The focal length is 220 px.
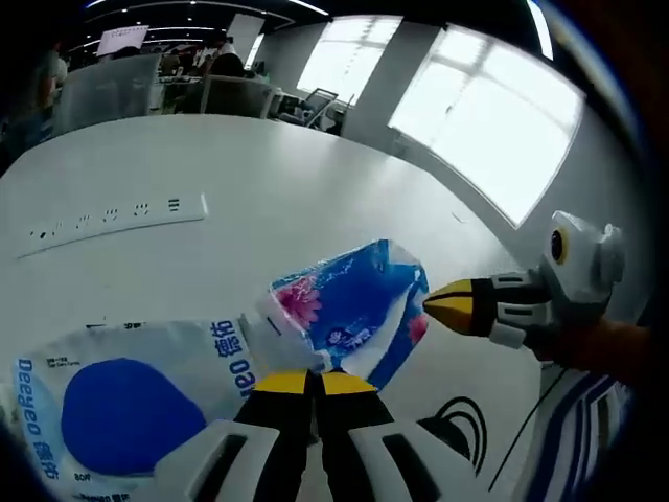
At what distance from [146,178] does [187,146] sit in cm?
14.9

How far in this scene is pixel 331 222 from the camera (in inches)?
12.23

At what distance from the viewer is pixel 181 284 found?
0.163m

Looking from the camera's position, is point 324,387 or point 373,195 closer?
point 324,387

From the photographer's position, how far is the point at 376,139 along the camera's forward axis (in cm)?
123.9

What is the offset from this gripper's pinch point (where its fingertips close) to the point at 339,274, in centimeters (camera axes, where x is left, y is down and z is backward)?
(-1.3, -4.5, -2.1)

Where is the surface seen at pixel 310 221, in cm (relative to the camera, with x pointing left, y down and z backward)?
(1.6, -6.0, -29.3)

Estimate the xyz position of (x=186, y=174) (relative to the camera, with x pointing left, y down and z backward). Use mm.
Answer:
(209, -141, -272)

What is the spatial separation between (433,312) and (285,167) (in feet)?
1.173

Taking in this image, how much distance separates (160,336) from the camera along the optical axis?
0.376ft

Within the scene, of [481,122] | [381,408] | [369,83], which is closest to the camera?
[381,408]

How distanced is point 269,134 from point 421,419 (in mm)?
671

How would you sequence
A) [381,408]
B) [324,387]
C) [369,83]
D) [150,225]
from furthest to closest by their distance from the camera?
[369,83] > [150,225] > [324,387] > [381,408]

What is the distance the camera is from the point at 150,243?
173 millimetres

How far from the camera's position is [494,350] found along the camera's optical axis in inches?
10.02

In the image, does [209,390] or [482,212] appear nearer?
[209,390]

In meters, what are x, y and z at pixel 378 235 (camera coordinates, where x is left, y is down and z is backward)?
(-0.086, -0.047, -0.334)

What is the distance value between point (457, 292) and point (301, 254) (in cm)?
16.3

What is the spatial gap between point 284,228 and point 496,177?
2.206 m

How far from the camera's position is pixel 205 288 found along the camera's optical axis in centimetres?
17.1

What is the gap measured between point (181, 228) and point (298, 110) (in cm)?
271.0

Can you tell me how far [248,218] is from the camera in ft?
0.829

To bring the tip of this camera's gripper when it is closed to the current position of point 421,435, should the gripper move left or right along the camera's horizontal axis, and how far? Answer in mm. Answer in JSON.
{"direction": "right", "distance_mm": 34}

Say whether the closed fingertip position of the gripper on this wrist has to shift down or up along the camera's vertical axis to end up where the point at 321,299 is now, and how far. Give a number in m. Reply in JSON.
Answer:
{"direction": "up", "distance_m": 0.031}

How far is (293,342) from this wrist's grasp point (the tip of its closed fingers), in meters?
0.018

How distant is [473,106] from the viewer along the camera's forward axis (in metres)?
1.416

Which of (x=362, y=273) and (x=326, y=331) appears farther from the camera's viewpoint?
(x=362, y=273)
